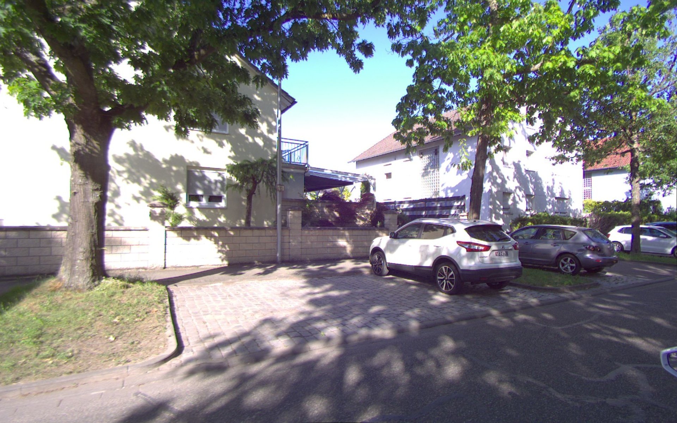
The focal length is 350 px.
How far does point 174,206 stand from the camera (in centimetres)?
1181

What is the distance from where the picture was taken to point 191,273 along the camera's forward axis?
338 inches

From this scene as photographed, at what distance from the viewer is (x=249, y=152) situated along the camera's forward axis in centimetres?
1356

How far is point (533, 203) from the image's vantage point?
23.0m

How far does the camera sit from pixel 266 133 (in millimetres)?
13897

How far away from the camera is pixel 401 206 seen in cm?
1968

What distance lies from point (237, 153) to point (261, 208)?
222 centimetres

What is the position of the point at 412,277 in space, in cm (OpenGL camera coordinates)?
(188, -160, -915)

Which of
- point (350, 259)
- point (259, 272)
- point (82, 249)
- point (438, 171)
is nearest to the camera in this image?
point (82, 249)

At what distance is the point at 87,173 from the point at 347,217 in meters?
11.0

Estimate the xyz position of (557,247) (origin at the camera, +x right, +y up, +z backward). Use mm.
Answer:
(6688, -983, -10733)

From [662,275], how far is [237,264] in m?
12.6

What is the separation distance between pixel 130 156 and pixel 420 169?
1887cm

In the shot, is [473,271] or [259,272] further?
[259,272]

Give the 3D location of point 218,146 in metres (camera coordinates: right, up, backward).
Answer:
(-4.58, 2.41, -12.94)

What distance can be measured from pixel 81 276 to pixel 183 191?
6.82 meters

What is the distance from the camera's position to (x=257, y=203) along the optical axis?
1371 centimetres

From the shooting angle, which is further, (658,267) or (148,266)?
(658,267)

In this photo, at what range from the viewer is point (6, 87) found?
17.2 ft

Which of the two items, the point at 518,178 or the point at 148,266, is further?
the point at 518,178

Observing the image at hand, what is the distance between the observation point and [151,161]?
38.8 feet

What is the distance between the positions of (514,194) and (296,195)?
14.8 m

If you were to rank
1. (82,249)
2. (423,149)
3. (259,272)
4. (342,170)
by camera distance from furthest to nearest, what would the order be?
(423,149) → (342,170) → (259,272) → (82,249)
